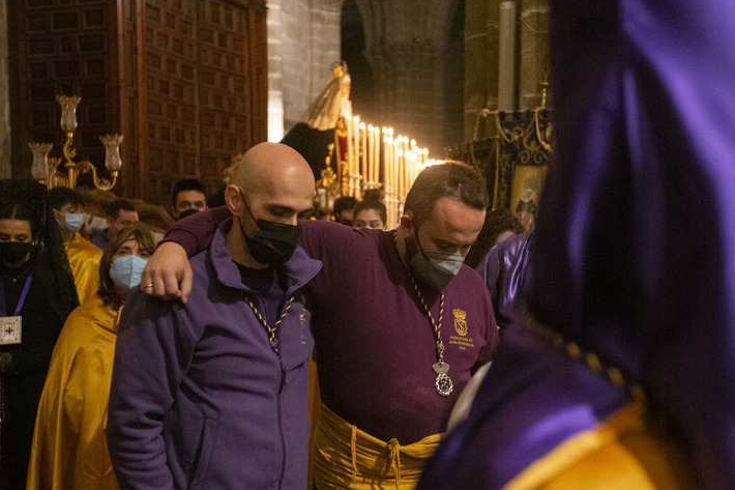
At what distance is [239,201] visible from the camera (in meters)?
2.64

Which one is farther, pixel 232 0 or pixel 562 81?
pixel 232 0

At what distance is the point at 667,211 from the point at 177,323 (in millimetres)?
1917

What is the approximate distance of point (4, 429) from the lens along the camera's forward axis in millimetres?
4237

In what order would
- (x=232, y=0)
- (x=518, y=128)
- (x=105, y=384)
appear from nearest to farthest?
(x=105, y=384) < (x=518, y=128) < (x=232, y=0)

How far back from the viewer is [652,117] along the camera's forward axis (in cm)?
65

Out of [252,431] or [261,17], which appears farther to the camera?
[261,17]

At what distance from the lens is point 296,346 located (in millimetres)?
2609

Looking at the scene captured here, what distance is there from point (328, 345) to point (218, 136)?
31.6 ft

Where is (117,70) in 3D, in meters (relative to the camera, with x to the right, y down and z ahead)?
(-3.02, -2.10, 9.85)

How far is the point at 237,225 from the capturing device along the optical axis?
8.66 ft

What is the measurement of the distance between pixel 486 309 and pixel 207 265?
114cm

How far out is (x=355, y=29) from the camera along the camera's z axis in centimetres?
3004

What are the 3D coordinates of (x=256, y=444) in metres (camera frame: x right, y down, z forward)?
(-0.34, 0.62, 2.43)

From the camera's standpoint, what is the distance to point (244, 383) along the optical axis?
2430 millimetres

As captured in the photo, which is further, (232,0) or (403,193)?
(232,0)

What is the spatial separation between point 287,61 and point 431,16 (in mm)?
9889

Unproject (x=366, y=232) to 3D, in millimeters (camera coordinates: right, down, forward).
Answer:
(-1, -47, 3044)

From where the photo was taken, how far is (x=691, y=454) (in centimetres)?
67

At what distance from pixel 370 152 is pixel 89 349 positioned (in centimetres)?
629

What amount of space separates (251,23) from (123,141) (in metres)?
3.85

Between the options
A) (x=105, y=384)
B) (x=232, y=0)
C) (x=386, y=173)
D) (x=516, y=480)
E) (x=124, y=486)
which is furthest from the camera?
(x=232, y=0)

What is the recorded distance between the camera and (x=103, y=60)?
32.5 feet
